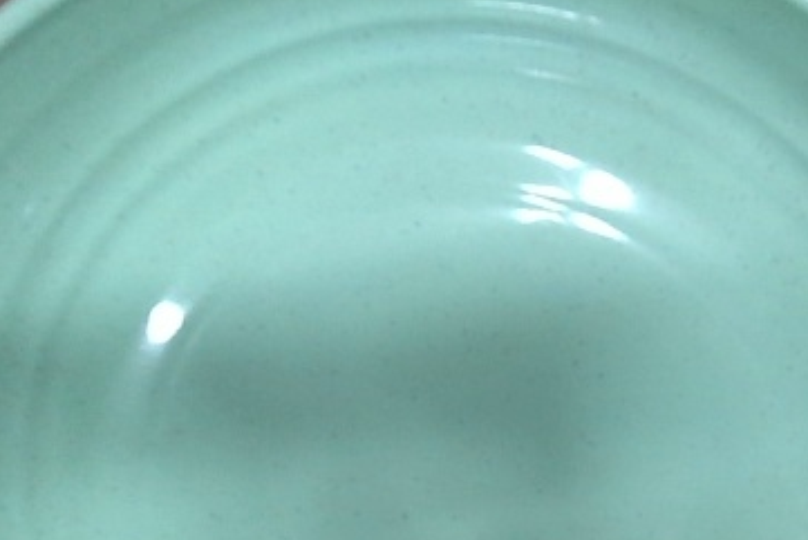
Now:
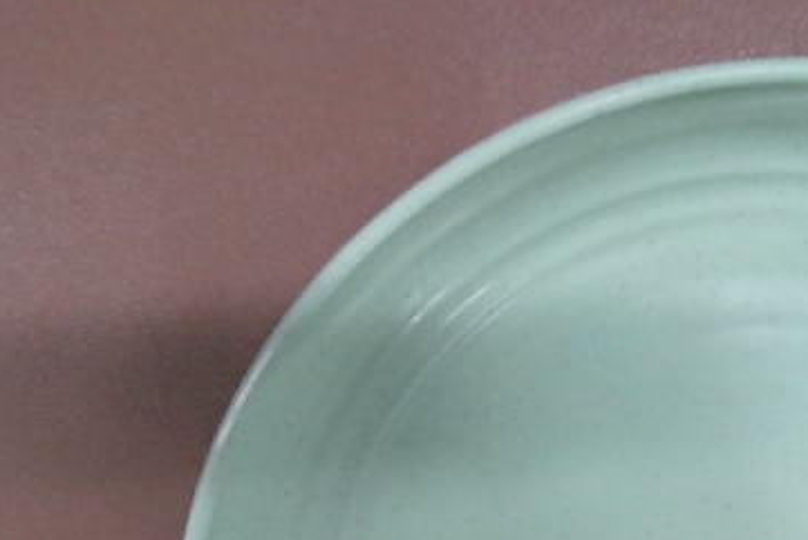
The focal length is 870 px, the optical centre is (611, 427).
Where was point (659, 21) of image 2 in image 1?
out of view
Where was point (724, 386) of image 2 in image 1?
[389, 270]
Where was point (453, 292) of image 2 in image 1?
[69, 201]
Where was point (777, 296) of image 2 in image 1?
[426, 164]
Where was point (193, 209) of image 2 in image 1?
out of view
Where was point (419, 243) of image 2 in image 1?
out of view
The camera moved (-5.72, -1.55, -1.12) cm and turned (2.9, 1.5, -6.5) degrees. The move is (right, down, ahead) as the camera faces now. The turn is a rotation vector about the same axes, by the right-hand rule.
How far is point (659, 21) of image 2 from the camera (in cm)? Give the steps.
Same point in image 1: out of view, so can't triangulate
Depth by eye ≈ 14.7 cm
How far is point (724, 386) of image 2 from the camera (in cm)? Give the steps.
Same point in image 1: (389, 270)
Lens distortion: small
With the camera's turn undone = (389, 270) rotated by (-2.9, -1.5, 6.5) degrees = (383, 289)
Parallax in x = 383 − 724 = -341 px
Pixels from centre = 383 − 611 = -228 px
Depth = (focal length × move right − pixels from centre × move ahead) ÷ parallax = (870 × (-5.72) − (-228) × (-1.12)) ÷ (-341) = (-4976.4 − 255.36) ÷ (-341) = -5231.76 ÷ (-341) = 15.3 cm
